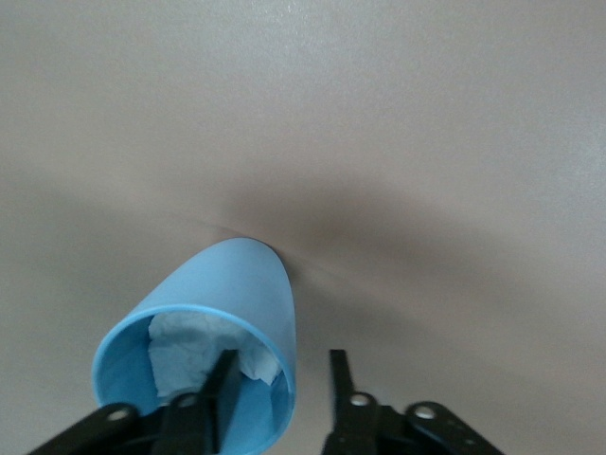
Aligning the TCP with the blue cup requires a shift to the left.
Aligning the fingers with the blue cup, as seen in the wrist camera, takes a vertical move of 41 mm up.
